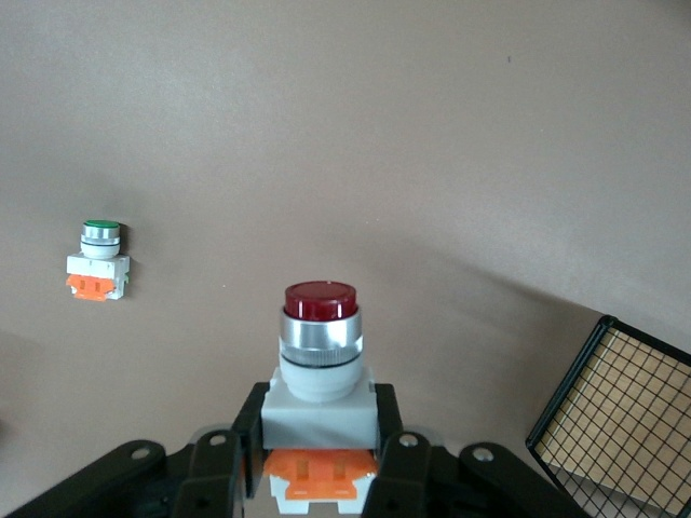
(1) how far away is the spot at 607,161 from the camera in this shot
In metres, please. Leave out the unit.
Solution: 0.374
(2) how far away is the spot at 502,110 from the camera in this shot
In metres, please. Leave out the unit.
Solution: 0.358
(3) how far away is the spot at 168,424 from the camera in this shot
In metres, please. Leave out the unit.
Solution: 0.397
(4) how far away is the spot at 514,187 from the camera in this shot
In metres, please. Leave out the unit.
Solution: 0.373
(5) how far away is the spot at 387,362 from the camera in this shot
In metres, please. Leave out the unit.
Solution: 0.400
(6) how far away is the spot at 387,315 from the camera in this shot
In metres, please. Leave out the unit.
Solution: 0.390
